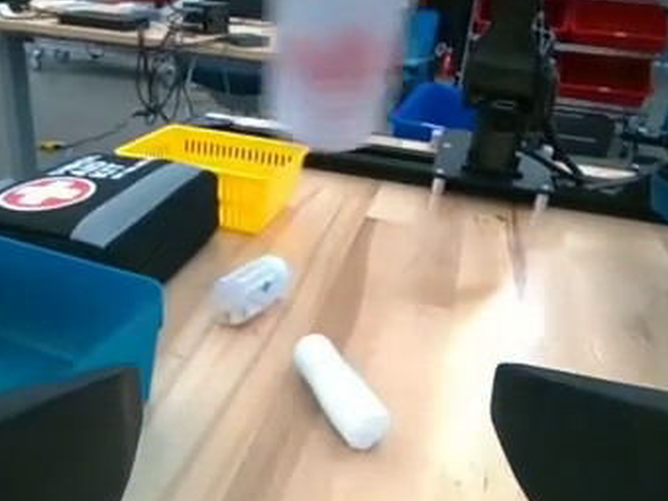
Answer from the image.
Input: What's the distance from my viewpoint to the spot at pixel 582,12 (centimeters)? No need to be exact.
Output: I'd say 376 centimeters.
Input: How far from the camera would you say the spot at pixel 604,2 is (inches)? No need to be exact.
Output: The spot at pixel 604,2 sits about 146 inches away.
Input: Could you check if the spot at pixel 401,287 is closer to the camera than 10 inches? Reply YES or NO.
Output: NO
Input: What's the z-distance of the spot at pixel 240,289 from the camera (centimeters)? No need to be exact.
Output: Its depth is about 43 centimeters.
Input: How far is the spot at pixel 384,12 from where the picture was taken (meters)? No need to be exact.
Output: Its depth is about 0.16 meters.
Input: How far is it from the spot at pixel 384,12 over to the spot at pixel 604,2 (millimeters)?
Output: About 4053 millimeters.
